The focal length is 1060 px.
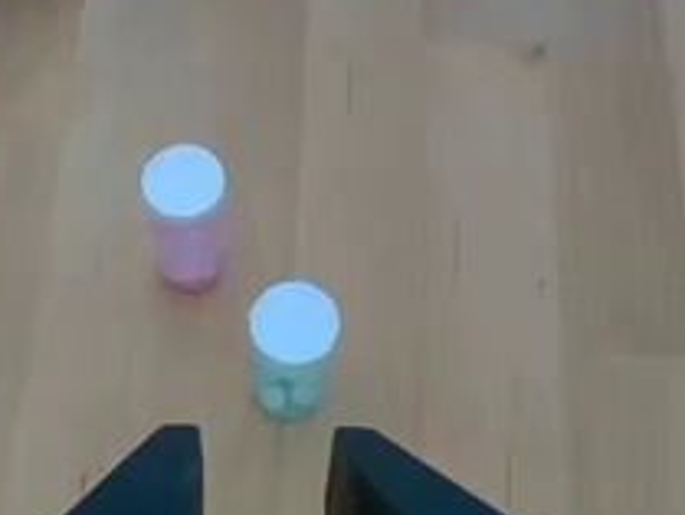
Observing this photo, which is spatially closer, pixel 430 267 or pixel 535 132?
pixel 430 267

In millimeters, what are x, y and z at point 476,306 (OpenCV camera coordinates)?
(46, 18, 392)

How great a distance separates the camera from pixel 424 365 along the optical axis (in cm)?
38.0

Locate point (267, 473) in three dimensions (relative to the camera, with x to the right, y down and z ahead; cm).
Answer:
(-2.6, 7.3, 35.8)

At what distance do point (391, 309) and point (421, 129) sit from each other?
0.255ft

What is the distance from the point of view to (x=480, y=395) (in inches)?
14.85

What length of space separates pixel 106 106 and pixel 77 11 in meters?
0.05

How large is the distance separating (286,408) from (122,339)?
6.6 centimetres

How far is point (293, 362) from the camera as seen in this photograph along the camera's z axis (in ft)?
1.03

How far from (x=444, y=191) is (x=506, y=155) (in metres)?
0.03

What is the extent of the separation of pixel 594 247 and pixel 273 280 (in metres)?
0.12

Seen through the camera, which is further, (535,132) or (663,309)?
(535,132)

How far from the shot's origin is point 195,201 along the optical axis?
1.088 feet

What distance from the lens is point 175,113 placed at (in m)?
0.42

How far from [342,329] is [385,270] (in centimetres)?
2.9

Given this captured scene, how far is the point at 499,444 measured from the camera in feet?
1.21

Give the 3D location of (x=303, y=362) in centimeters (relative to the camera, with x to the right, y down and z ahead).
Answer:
(-1.3, 3.1, 31.3)

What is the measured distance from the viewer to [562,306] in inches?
15.53

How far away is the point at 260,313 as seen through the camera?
1.050ft

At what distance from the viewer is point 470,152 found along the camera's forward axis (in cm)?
42.0
